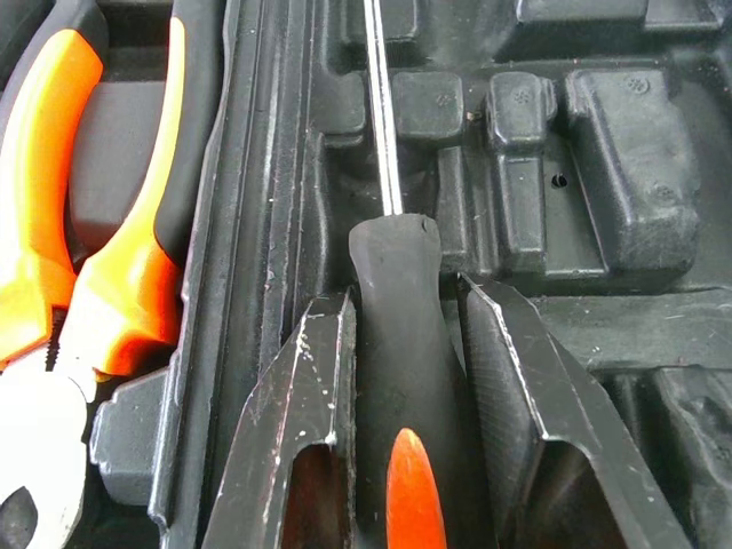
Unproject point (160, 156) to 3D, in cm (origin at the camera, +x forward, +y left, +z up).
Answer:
(10.0, 4.6, 2.7)

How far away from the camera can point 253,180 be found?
3.84 inches

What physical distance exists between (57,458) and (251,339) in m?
0.04

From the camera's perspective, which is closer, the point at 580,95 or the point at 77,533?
the point at 77,533

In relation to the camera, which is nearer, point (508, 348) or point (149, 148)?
point (508, 348)

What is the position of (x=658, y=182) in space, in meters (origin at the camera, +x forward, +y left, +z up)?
(0.097, -0.064, 0.021)

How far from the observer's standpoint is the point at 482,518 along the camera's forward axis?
6.8 cm

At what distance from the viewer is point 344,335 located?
0.07m

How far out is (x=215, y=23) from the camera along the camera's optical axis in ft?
0.37

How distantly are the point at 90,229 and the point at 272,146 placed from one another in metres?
0.04

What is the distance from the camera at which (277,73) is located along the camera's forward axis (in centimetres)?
10.8

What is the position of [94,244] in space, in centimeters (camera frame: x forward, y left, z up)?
(10.0, 6.1, 0.7)

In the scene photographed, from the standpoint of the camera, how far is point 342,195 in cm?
11.3

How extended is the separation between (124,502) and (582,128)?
4.98 inches

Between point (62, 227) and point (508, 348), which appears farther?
point (62, 227)

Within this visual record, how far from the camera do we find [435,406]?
7.5 cm

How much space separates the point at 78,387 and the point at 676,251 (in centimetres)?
12.5

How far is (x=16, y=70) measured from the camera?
0.11 m

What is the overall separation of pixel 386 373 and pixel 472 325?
0.064ft

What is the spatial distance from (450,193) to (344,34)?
55 mm

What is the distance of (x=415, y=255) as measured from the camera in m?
0.09
